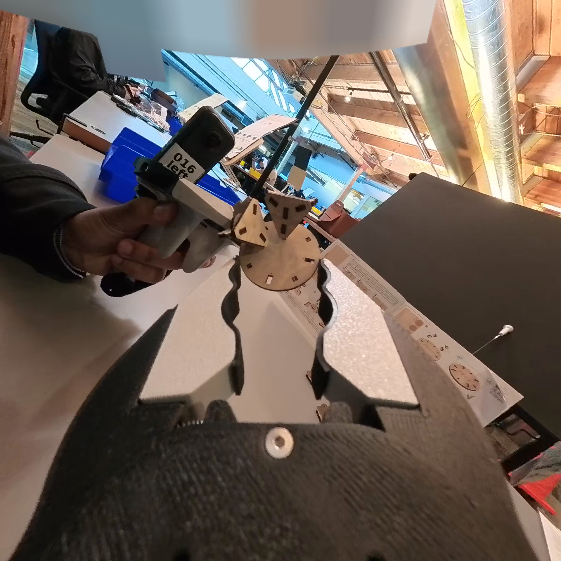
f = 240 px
Query: Which is at less depth: the spot at column 381, row 219 or the spot at column 440, row 281?
A. the spot at column 381, row 219 B. the spot at column 440, row 281
Result: B
Query: the spot at column 543, row 199 or the spot at column 492, row 39 nearer to camera
A. the spot at column 543, row 199 B. the spot at column 492, row 39
Result: B
Query: Could you work out the distance between the spot at column 543, row 199 and the spot at column 492, row 39?
A. 2.02 m B. 1.16 m C. 6.17 m D. 3.53 m
Result: D
Query: How far into the scene is the spot at column 424, row 141, counting from the camera?
A. 21.42 m B. 2.16 m C. 4.64 m D. 9.97 m
Result: C
Query: Distance from camera to the spot at column 478, row 131: does it exceed 6 m?
A. Yes B. No
Result: B
Query: The spot at column 102, row 257 is how far from the camera?
A. 0.82 m B. 0.36 m C. 0.23 m D. 0.54 m
Result: C
Query: distance the spot at column 424, row 141 and the spot at column 381, row 219
A. 7.97 m B. 5.52 m C. 11.51 m
Result: B
